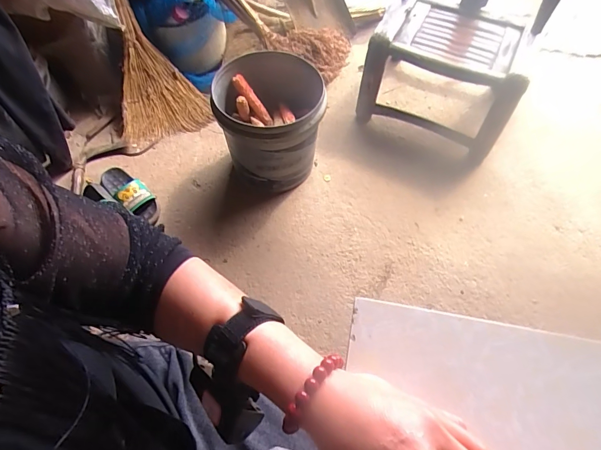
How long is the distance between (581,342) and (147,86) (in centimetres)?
115.7

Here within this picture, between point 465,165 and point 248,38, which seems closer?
point 465,165

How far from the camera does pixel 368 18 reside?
139.0cm

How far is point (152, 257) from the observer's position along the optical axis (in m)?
0.32

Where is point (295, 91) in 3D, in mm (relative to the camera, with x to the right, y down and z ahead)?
(-14, -357, 999)

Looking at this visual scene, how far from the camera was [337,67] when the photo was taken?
4.163ft

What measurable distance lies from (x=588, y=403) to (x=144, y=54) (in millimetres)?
1202

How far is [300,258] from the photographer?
0.95m

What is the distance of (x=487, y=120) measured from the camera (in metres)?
1.03

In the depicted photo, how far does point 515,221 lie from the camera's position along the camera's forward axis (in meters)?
1.00

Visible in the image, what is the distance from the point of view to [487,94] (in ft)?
3.77

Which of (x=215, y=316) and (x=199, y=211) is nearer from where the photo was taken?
(x=215, y=316)

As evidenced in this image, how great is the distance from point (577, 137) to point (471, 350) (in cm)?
114.9

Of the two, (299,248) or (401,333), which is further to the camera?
(299,248)

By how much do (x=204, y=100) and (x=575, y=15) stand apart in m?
1.30

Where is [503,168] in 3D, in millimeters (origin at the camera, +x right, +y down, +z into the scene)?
(592, -165, 1090)

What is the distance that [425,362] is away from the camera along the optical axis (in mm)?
299

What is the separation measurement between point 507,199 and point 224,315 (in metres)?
0.98

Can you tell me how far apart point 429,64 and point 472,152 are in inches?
11.63

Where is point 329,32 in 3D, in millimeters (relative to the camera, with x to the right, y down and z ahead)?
(93, -629, 1220)

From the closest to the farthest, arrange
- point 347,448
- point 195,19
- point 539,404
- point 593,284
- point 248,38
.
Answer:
1. point 347,448
2. point 539,404
3. point 593,284
4. point 195,19
5. point 248,38

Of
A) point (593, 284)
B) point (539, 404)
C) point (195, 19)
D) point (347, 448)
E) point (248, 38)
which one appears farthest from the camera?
point (248, 38)

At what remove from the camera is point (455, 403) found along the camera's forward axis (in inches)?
11.21
